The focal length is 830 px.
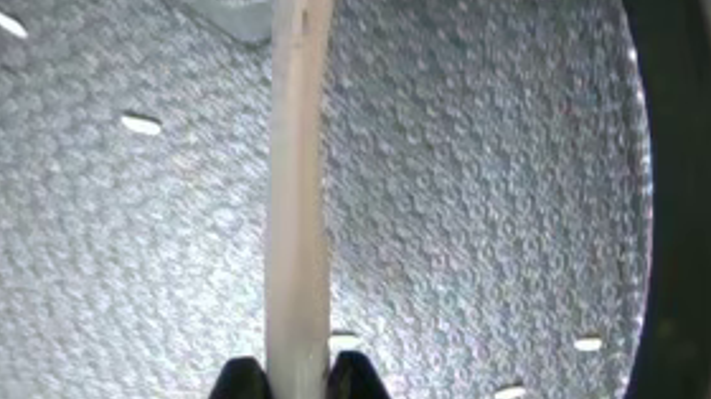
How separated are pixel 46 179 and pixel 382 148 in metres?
0.069

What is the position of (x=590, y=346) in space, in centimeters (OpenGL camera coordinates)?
(4.9, -3.0, -17.9)

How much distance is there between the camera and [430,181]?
6.44 inches

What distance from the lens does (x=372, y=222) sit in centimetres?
16.8

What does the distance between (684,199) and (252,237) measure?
8.5 cm

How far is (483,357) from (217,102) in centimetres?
7.8

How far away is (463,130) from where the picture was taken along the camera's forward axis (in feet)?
0.521

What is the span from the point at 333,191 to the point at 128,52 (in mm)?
48

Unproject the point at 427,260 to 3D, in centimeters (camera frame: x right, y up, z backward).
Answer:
(1.4, -1.2, -17.1)

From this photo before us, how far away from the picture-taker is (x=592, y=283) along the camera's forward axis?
17.3cm

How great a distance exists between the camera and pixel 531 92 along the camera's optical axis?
0.155 meters

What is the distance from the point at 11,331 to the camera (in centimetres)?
18.2

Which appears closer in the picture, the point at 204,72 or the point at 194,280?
the point at 204,72

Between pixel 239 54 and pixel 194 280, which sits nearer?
pixel 239 54

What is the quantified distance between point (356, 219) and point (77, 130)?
0.059 m

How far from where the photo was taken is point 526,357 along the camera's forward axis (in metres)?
0.181

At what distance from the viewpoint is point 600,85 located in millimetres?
155

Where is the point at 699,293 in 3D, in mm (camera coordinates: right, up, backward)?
(67, -18, -169)

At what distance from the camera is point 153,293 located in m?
0.177

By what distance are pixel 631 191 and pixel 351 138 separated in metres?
0.055
